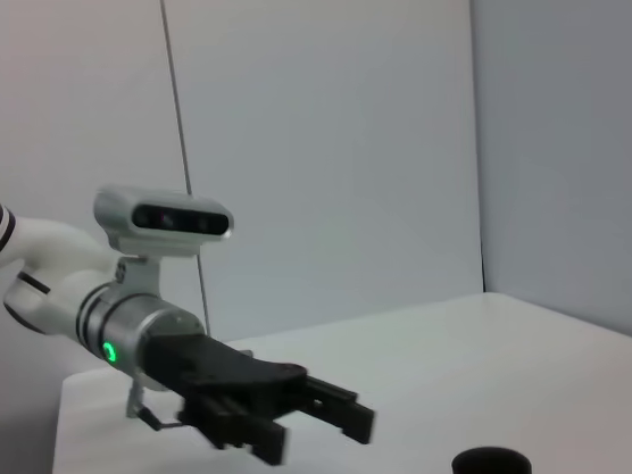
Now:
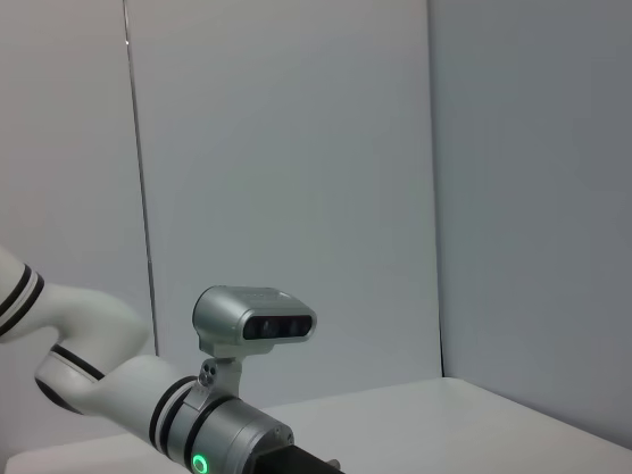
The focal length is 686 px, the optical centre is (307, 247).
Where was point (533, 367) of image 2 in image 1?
[576, 277]
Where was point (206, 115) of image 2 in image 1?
[235, 30]
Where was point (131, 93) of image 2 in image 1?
[158, 10]
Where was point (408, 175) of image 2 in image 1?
[445, 86]
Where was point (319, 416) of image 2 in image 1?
[360, 331]
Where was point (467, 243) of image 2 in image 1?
[507, 154]
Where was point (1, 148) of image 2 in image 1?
[33, 72]
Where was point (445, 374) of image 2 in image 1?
[486, 290]
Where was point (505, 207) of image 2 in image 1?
[547, 113]
